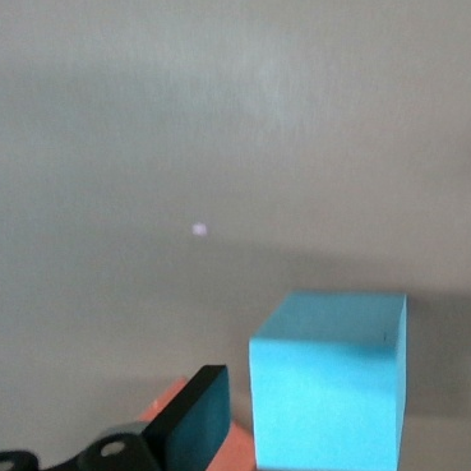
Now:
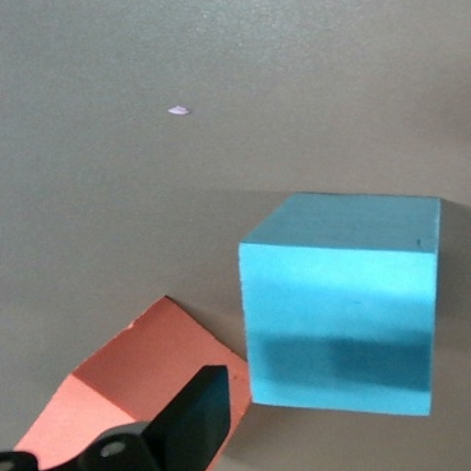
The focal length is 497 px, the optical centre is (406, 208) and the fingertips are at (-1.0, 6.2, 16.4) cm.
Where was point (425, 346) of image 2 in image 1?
[392, 420]
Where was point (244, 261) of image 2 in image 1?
[252, 353]
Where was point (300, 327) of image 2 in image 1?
[294, 407]
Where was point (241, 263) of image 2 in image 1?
[250, 355]
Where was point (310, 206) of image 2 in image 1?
[303, 305]
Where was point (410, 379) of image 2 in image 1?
[380, 448]
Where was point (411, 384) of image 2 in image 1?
[381, 452]
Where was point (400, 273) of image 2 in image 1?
[370, 362]
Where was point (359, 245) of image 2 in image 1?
[339, 339]
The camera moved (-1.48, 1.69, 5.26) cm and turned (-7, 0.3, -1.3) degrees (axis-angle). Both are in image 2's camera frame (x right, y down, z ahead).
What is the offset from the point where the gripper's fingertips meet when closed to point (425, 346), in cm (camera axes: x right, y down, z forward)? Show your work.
Same point in image 1: (392, 420)
Lens distortion: small
Corrected for the turn = (392, 420) rotated by (7, -0.3, 1.3) degrees = (386, 351)
Disparity in x = 386 - 425 = -39 px
Pixels from centre = 386 - 406 = -20 px
Depth = (focal length * move right - pixels from centre * move ahead) / disparity = (497 * (-1.48) - (-20) * 5.26) / (-39) = (-735.56 - (-105.2)) / (-39) = -630.36 / (-39) = 16.2 cm
Right of the camera = (x - centre x) * depth / focal length = (425 - 406) * 16.2 / 497 = 0.6 cm
Down from the camera = (y - centre y) * depth / focal length = (346 - 208) * 16.2 / 497 = 4.5 cm
Offset = (right, down, depth) - fingertips = (0.6, 4.5, 16.2) - (-1.0, 6.2, 16.4) = (1.6, -1.7, -0.2) cm
Between the fingers? maybe
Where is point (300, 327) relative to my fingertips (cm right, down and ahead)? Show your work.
Same point in image 1: (294, 407)
Lens distortion: small
Corrected for the turn = (294, 407) rotated by (7, -0.3, 1.3) degrees = (292, 337)
Disparity in y = 337 - 327 = 10 px
Pixels from centre = 337 - 208 = 129 px
Depth = (focal length * move down - pixels from centre * move ahead) / disparity = (497 * 1.69 - 129 * 5.26) / 10 = (839.93 - 678.54) / 10 = 161.39 / 10 = 16.1 cm
Right of the camera = (x - centre x) * depth / focal length = (300 - 406) * 16.1 / 497 = -3.4 cm
Down from the camera = (y - centre y) * depth / focal length = (327 - 208) * 16.1 / 497 = 3.9 cm
Offset = (right, down, depth) - fingertips = (-3.4, 3.9, 16.1) - (-1.0, 6.2, 16.4) = (-2.4, -2.3, -0.3) cm
Between the fingers? no
